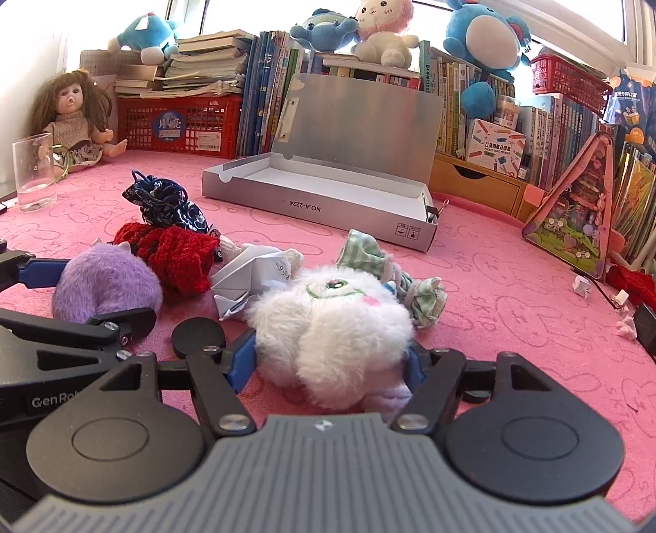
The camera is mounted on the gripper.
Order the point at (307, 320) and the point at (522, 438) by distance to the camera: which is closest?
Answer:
point at (522, 438)
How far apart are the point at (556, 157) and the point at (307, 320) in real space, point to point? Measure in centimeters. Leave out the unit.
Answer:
68.6
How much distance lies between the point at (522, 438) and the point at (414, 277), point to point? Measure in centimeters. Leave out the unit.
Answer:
24.4
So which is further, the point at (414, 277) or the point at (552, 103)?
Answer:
point at (552, 103)
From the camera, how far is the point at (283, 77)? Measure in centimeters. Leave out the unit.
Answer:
55.0
